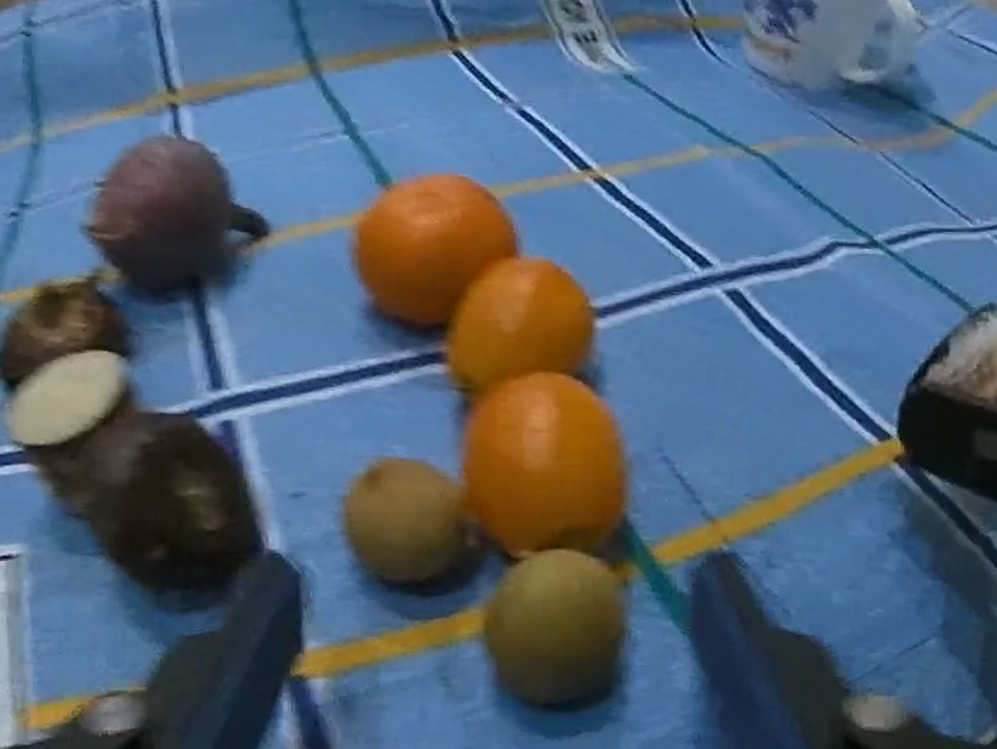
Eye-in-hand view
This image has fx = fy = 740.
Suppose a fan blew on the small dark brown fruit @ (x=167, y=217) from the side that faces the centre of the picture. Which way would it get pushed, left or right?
left
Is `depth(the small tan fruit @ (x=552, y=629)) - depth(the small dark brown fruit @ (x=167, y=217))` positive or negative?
negative
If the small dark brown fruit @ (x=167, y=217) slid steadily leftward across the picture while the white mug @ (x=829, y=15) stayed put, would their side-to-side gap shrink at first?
no
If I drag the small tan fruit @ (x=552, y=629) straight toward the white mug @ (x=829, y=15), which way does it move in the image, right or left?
right
